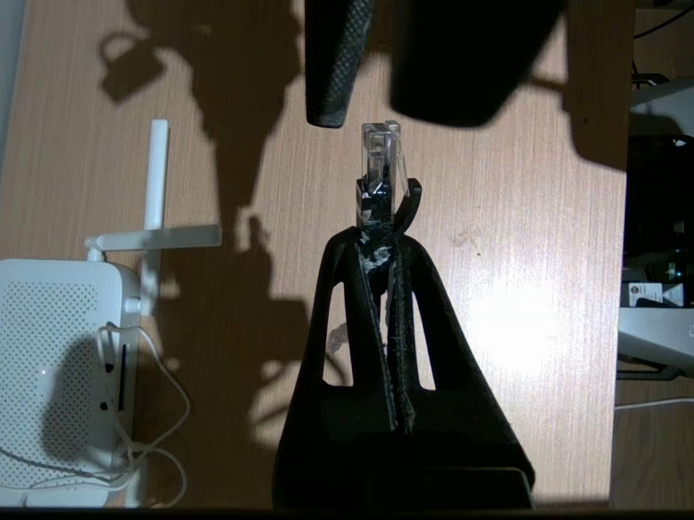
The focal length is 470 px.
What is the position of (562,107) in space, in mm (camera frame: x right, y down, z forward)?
(180, -128, 400)

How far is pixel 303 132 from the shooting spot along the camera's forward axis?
16.32 inches

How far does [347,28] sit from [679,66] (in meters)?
1.27

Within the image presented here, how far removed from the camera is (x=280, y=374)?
0.39 meters

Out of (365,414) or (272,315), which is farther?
(272,315)

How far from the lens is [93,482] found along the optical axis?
357 mm

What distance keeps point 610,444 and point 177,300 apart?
37.2 cm

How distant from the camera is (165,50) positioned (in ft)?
1.42

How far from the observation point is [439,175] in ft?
1.32

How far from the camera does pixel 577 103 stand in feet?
1.31

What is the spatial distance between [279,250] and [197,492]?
0.21 metres

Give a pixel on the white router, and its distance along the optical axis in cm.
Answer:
[50,375], 37.0 cm

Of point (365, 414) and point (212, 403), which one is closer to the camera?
point (365, 414)

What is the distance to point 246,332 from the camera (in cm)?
39.8

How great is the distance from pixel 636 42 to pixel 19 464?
1.34 m

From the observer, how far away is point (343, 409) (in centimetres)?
8.2

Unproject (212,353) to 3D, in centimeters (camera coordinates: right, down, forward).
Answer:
(-11.6, 8.0, 39.7)

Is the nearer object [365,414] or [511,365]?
[365,414]
